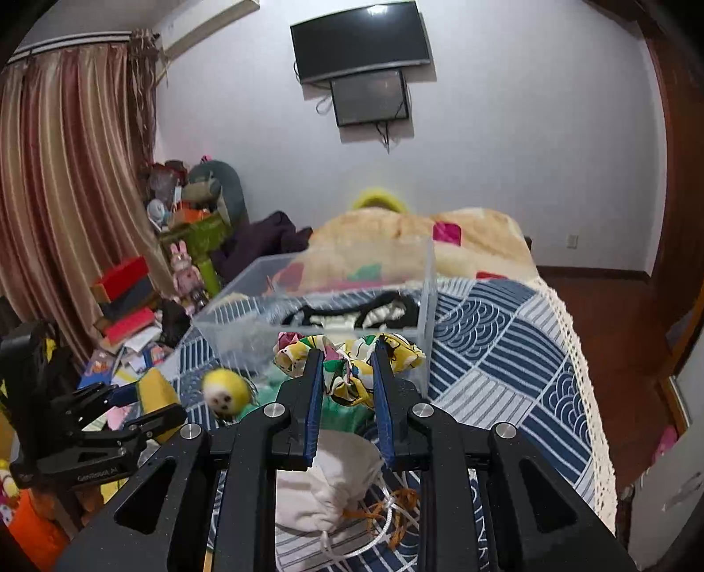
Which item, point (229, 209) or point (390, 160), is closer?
point (390, 160)

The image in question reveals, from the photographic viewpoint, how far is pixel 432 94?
1164 mm

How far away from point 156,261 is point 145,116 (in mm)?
1215

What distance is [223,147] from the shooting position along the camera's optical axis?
1.586 meters

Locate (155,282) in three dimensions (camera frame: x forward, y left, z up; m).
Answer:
(1.518, 1.338, 0.033)

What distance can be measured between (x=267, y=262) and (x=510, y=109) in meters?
1.525

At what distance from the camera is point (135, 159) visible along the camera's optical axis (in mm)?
1422

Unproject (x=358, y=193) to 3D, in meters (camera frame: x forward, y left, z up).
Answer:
(1.576, -0.041, 0.552)

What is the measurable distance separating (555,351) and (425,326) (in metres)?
0.145

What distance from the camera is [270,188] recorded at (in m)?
1.683

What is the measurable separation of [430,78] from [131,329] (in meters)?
1.792

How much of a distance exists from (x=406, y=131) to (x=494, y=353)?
4.694 ft

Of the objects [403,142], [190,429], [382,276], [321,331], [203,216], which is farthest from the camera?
[203,216]

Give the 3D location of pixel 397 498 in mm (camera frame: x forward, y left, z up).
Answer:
(131, -29, -132)

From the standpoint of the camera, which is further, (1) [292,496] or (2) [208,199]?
(2) [208,199]

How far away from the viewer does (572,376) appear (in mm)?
175

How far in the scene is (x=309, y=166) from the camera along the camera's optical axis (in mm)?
1554

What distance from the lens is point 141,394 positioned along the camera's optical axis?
0.169 metres

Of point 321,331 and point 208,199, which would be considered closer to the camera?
point 321,331

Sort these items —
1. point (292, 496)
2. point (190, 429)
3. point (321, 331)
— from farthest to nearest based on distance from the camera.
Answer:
1. point (321, 331)
2. point (292, 496)
3. point (190, 429)

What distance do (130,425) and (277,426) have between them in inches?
6.08

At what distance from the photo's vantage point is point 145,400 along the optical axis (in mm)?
163

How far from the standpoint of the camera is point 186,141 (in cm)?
159.9
